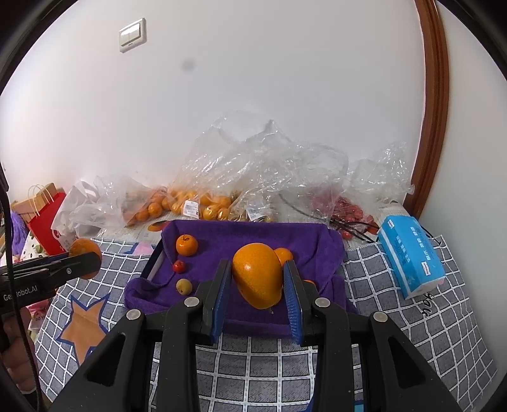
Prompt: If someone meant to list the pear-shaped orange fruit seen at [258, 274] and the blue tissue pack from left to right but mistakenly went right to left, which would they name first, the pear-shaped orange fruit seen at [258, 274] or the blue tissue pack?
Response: the blue tissue pack

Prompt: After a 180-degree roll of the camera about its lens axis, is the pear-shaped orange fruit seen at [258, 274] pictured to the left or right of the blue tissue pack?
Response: right

